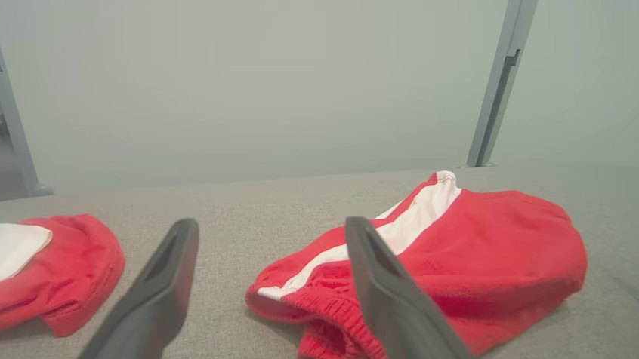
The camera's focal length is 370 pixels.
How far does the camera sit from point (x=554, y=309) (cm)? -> roughly 28.8 cm
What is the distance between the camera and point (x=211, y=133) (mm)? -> roughly 737 mm
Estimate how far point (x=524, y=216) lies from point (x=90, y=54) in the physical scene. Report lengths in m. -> roughly 0.693 m
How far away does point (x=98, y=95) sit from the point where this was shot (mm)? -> roughly 651 mm
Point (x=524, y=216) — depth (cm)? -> roughly 34.6 cm
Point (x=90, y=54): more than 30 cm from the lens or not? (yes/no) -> yes
